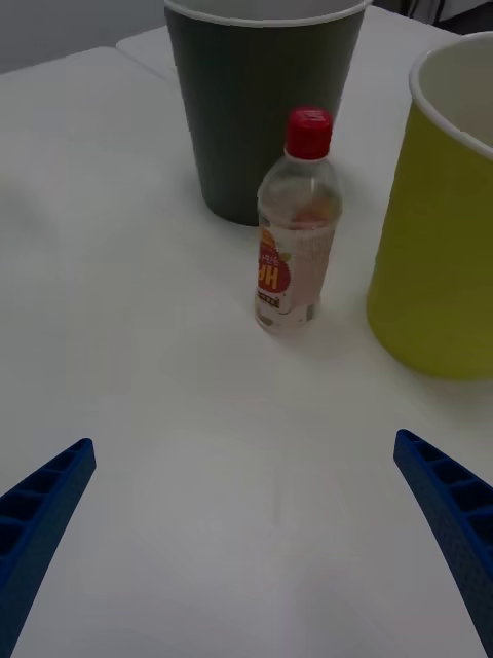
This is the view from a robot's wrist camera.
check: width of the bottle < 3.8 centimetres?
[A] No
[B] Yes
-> A
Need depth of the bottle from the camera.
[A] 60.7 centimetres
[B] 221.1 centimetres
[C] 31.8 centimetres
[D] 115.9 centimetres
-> C
